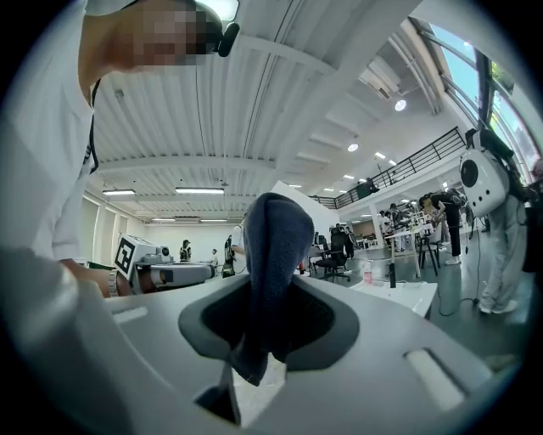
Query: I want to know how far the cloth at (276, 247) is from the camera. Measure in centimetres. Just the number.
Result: 9
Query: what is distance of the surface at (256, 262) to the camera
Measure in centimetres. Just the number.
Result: 9
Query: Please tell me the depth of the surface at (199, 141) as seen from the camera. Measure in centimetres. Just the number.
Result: 182
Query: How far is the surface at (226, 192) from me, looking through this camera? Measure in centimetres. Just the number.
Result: 383
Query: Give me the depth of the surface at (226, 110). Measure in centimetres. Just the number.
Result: 140
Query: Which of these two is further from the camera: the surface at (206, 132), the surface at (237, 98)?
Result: surface at (206, 132)
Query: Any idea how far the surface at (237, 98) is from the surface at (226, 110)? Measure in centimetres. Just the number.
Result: 23
